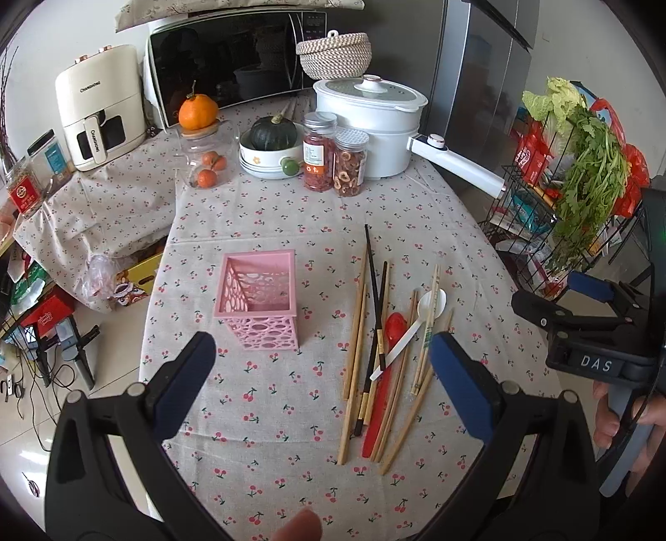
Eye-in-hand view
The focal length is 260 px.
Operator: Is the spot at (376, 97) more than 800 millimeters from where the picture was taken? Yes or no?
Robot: no
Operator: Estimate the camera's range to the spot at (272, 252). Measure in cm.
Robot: 26.1 centimeters or so.
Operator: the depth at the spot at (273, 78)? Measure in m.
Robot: The depth is 0.527 meters.
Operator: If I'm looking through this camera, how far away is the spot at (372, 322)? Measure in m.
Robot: 0.319 meters.
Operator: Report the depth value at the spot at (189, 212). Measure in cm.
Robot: 43.8 centimeters.
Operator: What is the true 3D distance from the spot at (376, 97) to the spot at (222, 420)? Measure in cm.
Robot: That's roughly 54.6 centimeters.
